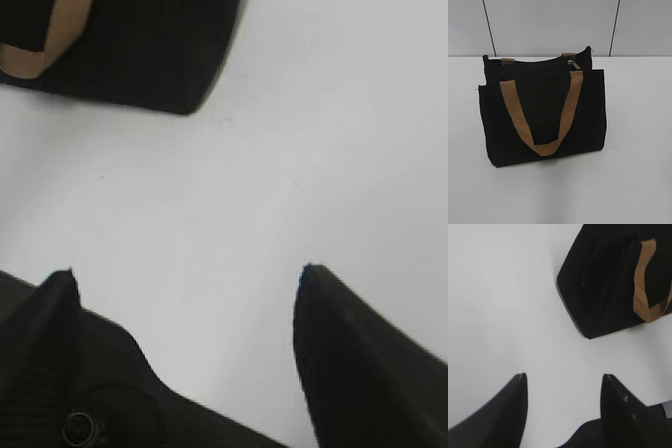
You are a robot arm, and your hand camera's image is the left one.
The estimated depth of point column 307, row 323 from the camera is 11.2 centimetres.
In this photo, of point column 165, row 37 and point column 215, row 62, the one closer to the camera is point column 165, row 37.
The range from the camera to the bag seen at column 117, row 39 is 37.6 centimetres.
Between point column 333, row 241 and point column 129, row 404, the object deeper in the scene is point column 129, row 404.
